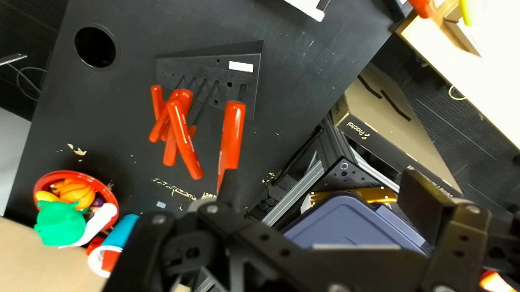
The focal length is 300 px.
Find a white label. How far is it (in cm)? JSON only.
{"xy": [239, 66], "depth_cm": 52.3}
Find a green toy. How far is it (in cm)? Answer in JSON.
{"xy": [60, 226], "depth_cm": 57.4}
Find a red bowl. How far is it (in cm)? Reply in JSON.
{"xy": [58, 175], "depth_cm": 62.3}
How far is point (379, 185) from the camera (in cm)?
58.8
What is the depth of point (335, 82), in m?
0.57
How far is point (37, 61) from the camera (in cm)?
129.1
